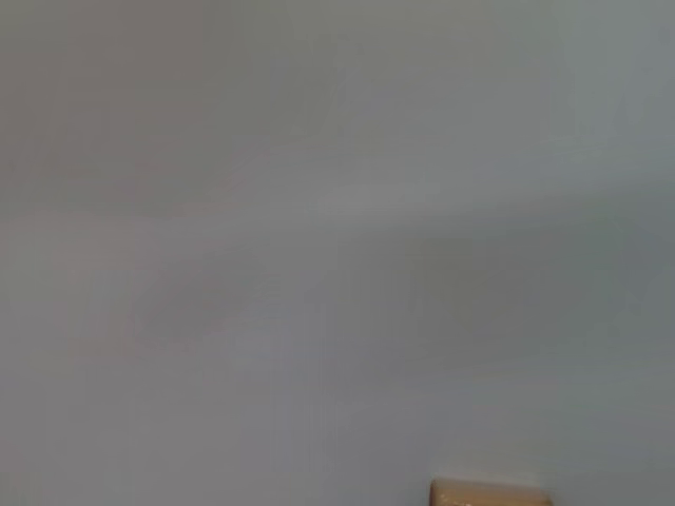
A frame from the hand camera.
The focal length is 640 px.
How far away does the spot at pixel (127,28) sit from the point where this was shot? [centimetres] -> Roughly 19.1 cm.
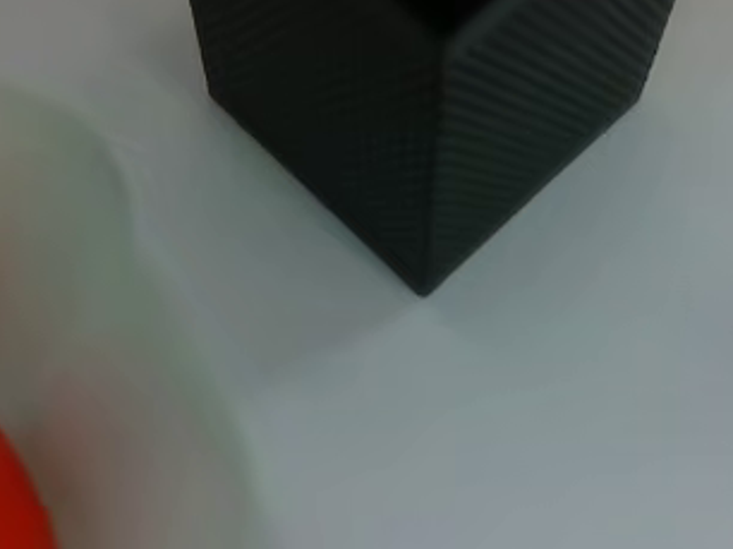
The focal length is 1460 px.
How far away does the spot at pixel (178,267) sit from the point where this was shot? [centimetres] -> Roughly 32.0 cm.
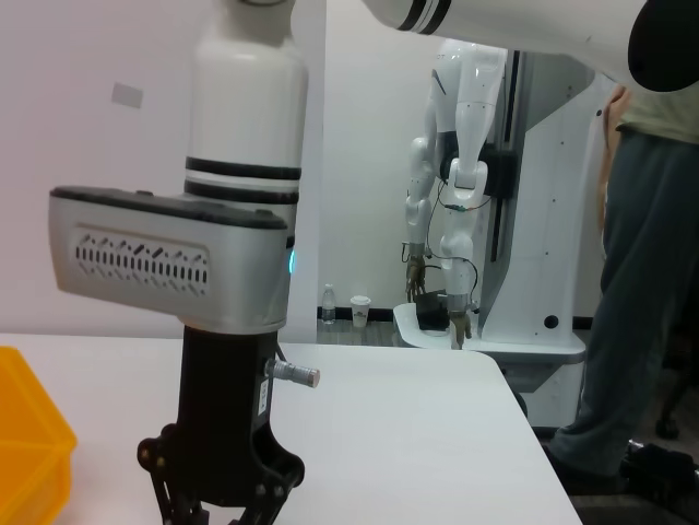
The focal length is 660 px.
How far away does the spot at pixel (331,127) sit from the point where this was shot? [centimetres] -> Roughly 258.6 cm.
